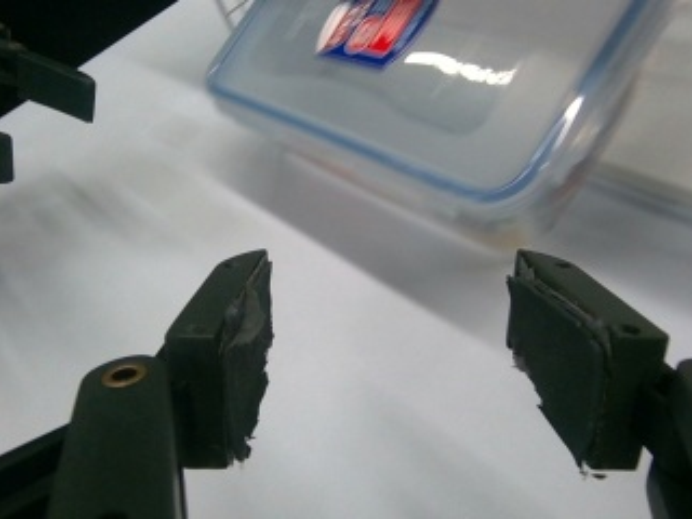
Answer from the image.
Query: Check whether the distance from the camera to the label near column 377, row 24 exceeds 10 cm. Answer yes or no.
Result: Yes.
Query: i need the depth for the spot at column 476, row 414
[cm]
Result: 17.9 cm.
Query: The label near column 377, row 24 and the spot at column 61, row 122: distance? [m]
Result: 0.325 m.
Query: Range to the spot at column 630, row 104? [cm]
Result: 23.1 cm.
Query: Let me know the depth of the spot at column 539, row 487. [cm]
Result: 16.0 cm.
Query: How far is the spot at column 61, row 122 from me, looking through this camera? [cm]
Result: 40.2 cm.
